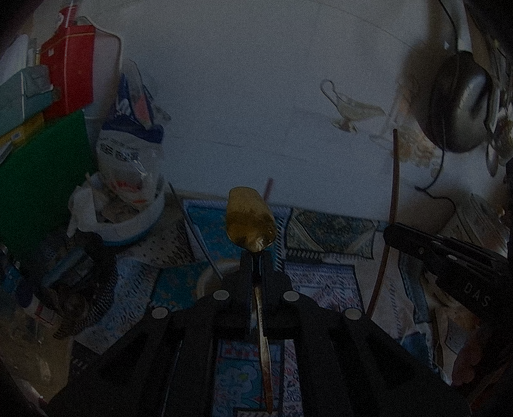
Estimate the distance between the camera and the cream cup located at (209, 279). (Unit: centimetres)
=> 23.8 centimeters
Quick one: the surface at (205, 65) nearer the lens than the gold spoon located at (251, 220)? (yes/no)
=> No
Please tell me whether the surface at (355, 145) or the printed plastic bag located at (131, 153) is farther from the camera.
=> The surface at (355, 145)
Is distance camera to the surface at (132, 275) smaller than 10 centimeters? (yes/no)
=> No
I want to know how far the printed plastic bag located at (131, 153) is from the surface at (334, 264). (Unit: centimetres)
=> 43.3 centimeters
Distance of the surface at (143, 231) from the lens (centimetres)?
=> 30.2 centimeters
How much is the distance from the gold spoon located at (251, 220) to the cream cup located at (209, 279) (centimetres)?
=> 15.4 centimeters
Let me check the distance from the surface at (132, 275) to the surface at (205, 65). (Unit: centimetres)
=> 38.0 centimeters
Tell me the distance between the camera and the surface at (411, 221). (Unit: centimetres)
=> 42.6 centimeters
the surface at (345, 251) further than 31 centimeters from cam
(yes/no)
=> Yes
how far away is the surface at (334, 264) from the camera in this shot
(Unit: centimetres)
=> 39.5 centimeters
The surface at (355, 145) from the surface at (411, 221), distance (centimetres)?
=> 30.9 centimeters
